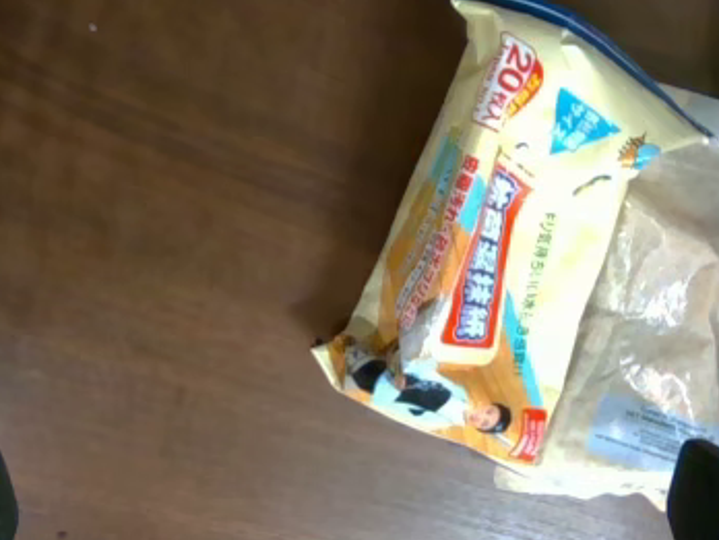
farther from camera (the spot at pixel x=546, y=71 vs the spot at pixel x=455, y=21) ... The spot at pixel x=455, y=21
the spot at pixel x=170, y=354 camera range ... 33.3 cm
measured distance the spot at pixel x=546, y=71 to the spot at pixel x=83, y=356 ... 25.2 cm
